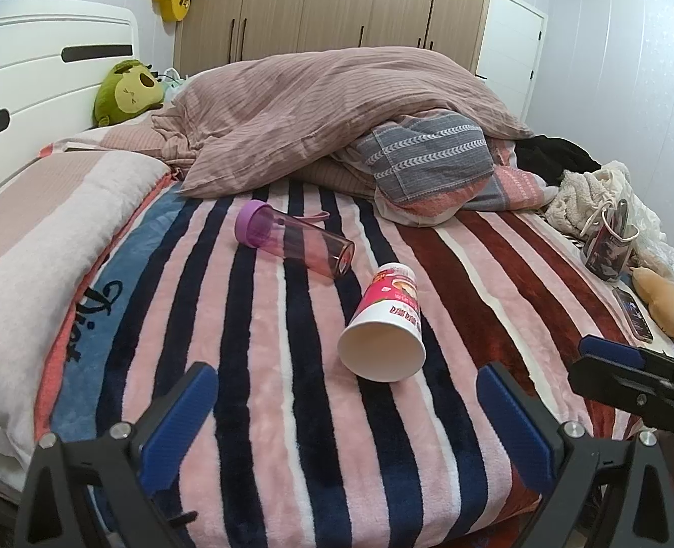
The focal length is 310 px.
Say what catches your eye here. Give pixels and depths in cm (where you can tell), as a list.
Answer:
- bag [609, 245]: 47.0 cm
- purple clear bottle [293, 238]
- pillow [31, 256]

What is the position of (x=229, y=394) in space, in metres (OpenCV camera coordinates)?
(-0.101, 0.112, 0.261)

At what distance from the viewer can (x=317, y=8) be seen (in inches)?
57.40

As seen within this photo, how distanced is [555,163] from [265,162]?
859 mm

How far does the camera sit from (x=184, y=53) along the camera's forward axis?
4.897 ft

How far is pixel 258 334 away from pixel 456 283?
0.941ft

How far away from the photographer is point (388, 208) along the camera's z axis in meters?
0.586

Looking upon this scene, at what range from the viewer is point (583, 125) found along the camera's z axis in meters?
1.784

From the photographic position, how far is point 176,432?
0.242ft

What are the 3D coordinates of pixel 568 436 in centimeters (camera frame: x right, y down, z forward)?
(6.2, 4.4, 5.7)

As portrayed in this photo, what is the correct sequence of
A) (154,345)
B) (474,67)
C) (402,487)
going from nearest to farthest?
(402,487) → (154,345) → (474,67)

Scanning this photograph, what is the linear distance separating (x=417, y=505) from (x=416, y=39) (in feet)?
7.796

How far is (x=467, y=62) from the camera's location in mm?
1765

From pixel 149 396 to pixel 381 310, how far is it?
0.237 metres

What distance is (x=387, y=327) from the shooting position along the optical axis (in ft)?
0.864

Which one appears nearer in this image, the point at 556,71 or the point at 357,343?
the point at 357,343

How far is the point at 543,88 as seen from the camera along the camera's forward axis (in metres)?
2.178

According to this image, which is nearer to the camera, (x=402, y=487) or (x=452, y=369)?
(x=402, y=487)
